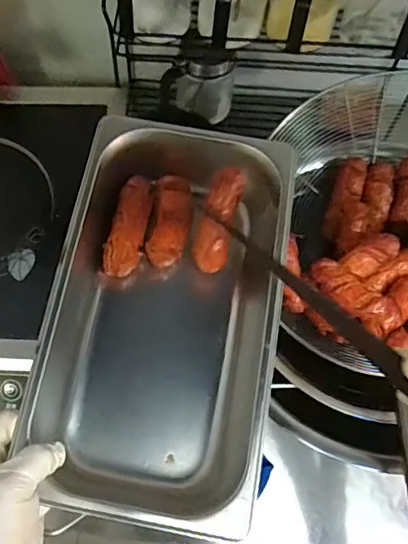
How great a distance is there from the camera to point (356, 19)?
636 mm

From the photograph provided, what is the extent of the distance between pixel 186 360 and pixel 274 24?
41.4cm

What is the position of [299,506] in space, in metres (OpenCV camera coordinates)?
(0.151, 0.378, 0.857)

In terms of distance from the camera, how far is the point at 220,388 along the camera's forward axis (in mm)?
443

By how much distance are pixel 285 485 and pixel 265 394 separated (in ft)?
1.830

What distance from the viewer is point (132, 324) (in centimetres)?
46.8

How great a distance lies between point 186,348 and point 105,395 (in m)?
0.083

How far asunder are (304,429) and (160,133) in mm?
300

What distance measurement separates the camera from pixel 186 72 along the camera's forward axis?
67.8 cm

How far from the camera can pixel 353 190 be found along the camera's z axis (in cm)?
60.8

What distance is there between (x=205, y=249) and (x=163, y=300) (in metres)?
0.065

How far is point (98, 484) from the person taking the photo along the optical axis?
0.399 meters

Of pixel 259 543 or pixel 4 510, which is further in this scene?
pixel 259 543

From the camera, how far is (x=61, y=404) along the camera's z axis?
42.1 cm

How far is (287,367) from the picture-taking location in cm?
54.6

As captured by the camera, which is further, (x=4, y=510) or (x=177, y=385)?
(x=177, y=385)

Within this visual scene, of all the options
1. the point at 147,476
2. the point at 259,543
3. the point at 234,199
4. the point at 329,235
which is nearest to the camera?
the point at 147,476

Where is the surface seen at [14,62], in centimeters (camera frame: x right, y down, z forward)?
(-28.7, -31.5, 79.7)

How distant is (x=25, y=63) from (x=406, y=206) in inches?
22.62

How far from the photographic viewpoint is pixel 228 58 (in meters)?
0.674

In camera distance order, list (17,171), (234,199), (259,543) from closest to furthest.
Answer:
1. (234,199)
2. (17,171)
3. (259,543)

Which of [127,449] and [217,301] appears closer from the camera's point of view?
[127,449]

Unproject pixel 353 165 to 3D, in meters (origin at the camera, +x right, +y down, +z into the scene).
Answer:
(0.161, -0.115, 0.608)
